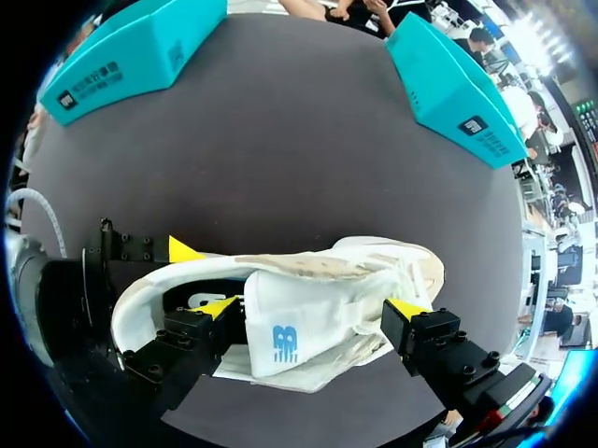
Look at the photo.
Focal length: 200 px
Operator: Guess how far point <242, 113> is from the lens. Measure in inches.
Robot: ~8 in
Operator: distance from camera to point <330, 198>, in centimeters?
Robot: ~22 cm
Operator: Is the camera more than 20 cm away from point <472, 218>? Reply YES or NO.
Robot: YES
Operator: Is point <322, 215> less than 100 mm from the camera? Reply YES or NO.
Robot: NO
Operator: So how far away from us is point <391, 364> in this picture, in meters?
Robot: ~0.21 m
